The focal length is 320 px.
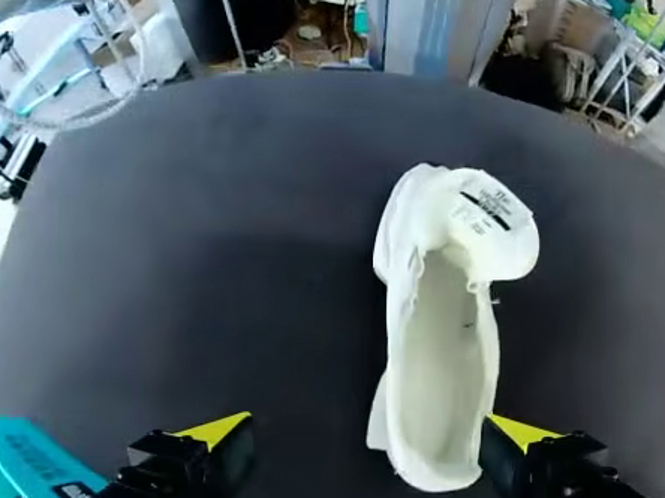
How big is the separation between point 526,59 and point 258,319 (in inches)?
80.63

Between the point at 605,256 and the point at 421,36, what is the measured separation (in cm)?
60.5

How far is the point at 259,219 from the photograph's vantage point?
1.157 feet

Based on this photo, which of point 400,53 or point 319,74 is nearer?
point 319,74

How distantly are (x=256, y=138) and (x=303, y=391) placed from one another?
0.321 meters

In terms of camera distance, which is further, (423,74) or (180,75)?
(180,75)

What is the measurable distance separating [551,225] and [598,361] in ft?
0.570

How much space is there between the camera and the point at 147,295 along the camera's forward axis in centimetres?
33.3

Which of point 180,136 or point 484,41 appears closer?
point 180,136

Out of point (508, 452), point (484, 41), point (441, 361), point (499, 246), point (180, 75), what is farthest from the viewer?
point (180, 75)

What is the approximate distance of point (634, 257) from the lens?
0.944 ft

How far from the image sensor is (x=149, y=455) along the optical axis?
2.34 inches

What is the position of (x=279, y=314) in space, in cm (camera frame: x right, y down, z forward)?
(-5.3, 6.4, 30.7)

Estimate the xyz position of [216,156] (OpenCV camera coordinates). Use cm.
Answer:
(-15.9, -13.0, 40.1)

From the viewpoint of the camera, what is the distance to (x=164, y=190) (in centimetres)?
39.1

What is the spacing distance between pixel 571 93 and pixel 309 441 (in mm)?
2066

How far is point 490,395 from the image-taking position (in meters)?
0.183

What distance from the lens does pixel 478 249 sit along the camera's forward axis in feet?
0.608

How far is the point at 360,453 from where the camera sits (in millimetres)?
245

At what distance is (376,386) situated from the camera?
0.268 metres

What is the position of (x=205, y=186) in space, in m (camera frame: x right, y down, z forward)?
(-0.163, -0.085, 0.382)

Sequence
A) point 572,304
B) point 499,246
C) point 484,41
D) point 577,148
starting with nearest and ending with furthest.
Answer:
point 499,246, point 572,304, point 577,148, point 484,41

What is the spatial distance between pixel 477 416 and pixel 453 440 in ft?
0.080
